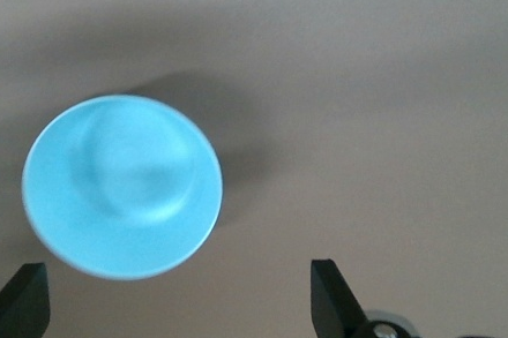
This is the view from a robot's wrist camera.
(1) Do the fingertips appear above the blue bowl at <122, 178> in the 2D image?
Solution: no
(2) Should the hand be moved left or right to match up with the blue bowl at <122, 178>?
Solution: left
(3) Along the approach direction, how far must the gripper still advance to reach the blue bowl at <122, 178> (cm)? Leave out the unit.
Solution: 15.5
